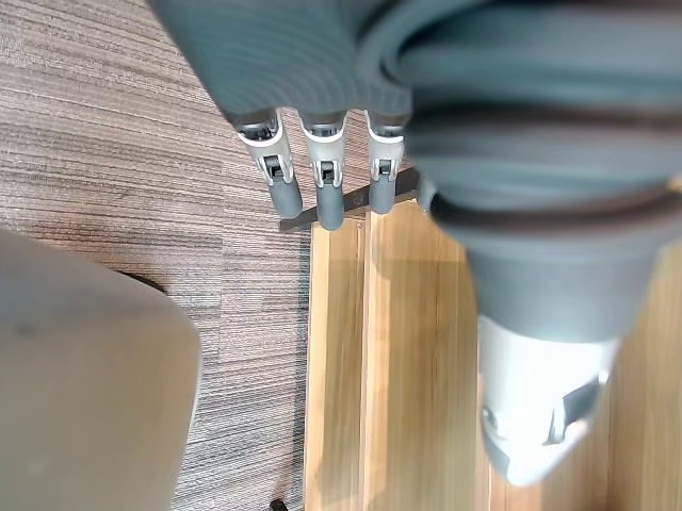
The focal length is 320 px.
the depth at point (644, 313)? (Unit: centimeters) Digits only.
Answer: 33.4
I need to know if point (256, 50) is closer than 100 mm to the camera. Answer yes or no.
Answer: yes
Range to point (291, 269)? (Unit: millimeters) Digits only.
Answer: 647
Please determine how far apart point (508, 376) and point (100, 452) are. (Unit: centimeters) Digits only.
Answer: 18.4
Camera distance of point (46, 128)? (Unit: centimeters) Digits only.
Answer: 45.0
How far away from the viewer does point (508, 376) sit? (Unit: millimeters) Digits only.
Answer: 72
